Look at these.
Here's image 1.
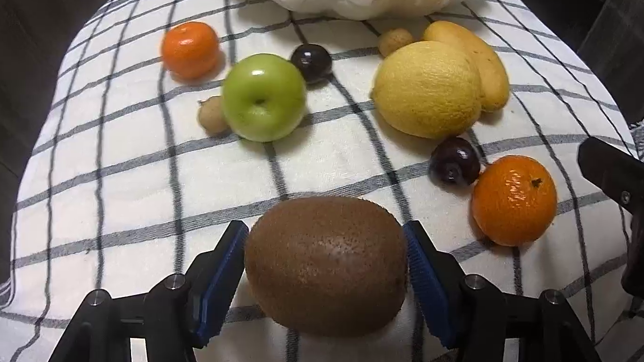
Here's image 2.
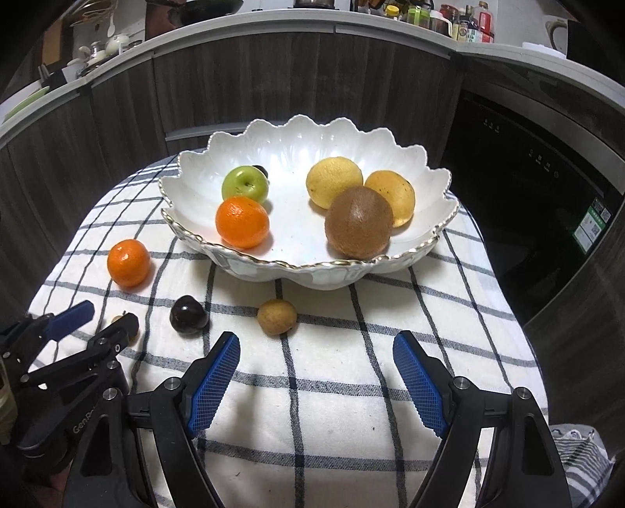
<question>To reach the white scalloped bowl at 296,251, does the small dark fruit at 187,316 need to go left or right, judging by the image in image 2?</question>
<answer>Right</answer>
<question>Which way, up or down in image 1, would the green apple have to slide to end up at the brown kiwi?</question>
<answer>Down</answer>
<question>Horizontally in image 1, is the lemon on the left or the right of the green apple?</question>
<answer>Right</answer>
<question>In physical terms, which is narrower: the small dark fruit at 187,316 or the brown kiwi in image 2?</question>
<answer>The small dark fruit</answer>
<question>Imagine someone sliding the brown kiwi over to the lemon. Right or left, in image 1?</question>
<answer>Right</answer>
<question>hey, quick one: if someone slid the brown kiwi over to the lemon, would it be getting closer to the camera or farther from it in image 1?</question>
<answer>Farther</answer>
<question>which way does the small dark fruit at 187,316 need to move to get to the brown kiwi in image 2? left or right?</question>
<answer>Right</answer>
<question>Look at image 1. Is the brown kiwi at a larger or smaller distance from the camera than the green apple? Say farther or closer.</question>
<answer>Closer</answer>
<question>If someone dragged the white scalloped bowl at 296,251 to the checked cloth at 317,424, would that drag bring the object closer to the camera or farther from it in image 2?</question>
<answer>Closer</answer>
